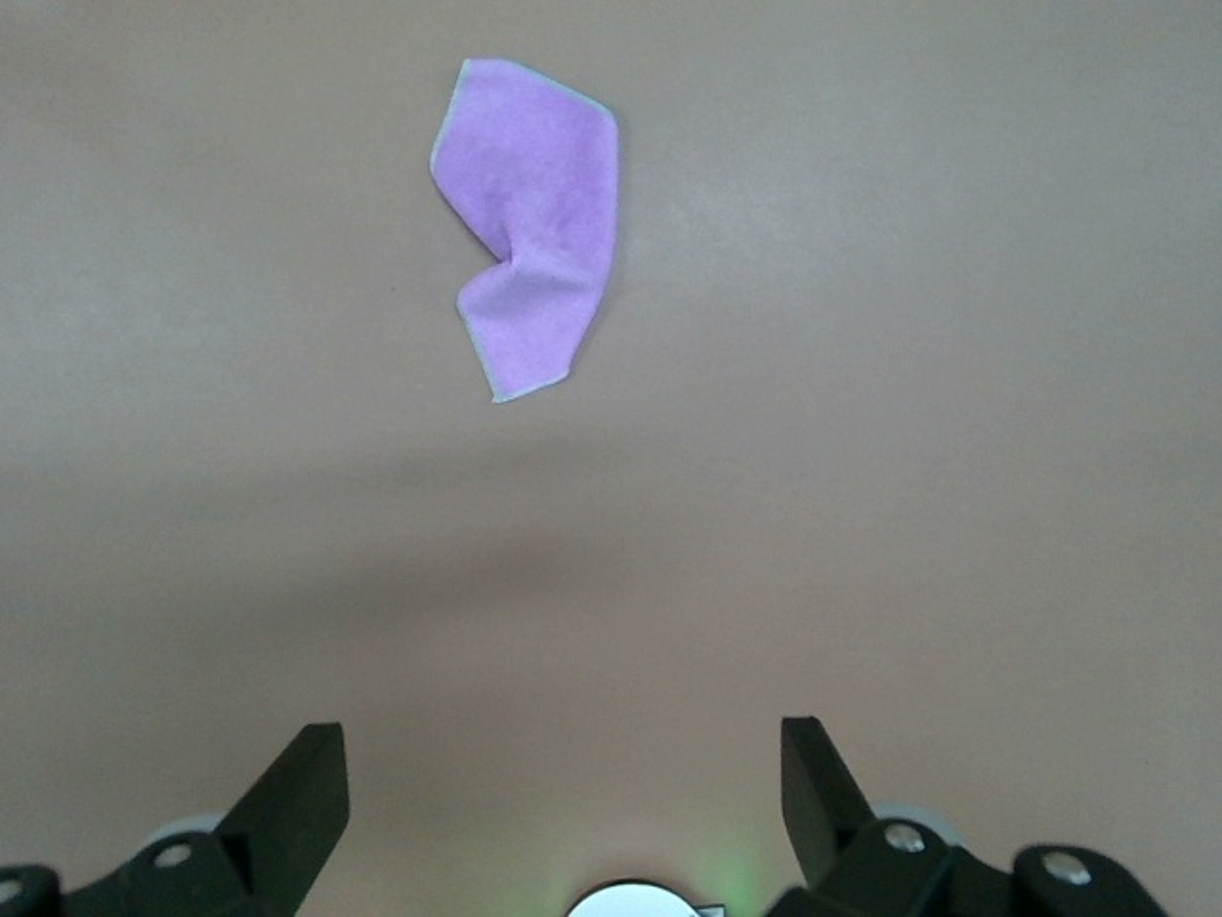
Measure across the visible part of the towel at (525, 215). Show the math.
Physical size ≈ 25.3 cm
Endpoints: (525, 67), (525, 394)
Size in the image = 394 − 67 = 327 px
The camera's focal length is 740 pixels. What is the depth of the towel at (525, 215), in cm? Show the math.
Depth = focal length × physical size ÷ size in the image = 740 × 25.3 ÷ 327 = 57.3 cm
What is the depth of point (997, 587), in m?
0.65
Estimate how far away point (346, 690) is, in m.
0.67
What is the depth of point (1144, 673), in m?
0.66
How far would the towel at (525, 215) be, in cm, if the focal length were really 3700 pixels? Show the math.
Depth = focal length × physical size ÷ size in the image = 3700 × 25.3 ÷ 327 = 286.3 cm
